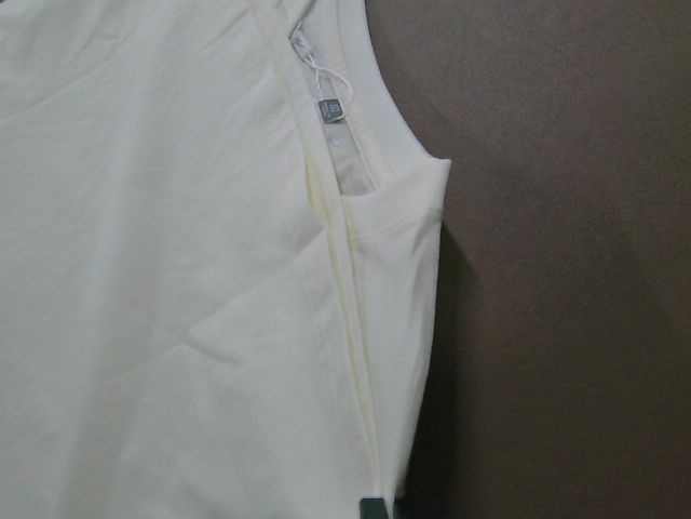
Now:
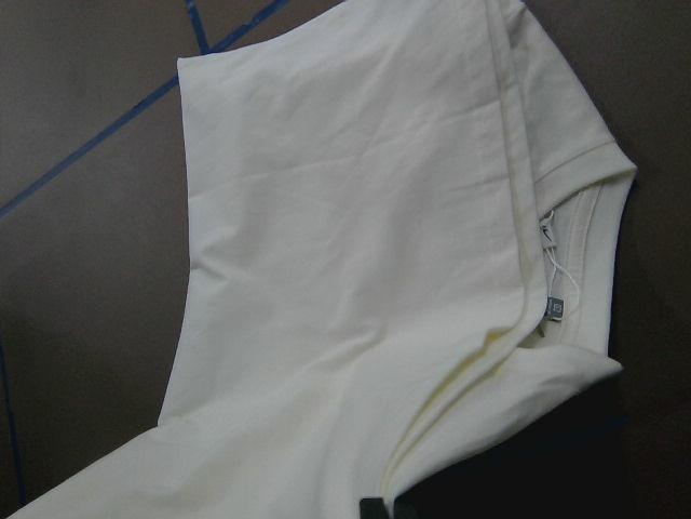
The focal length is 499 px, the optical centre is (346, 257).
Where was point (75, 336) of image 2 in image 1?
out of view
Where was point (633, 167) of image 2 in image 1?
out of view
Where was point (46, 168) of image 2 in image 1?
out of view
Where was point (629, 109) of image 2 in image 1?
out of view
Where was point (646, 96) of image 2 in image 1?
out of view
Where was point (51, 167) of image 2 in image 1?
out of view
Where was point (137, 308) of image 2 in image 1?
out of view
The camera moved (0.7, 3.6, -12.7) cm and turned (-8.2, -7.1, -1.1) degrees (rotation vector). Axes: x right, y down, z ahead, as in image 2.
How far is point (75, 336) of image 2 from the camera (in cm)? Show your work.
Match in image 1: out of view, so can't triangulate
Estimated depth ≈ 52.7 cm
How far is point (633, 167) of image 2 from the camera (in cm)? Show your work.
Match in image 1: out of view, so can't triangulate
Estimated depth ≈ 29.8 cm
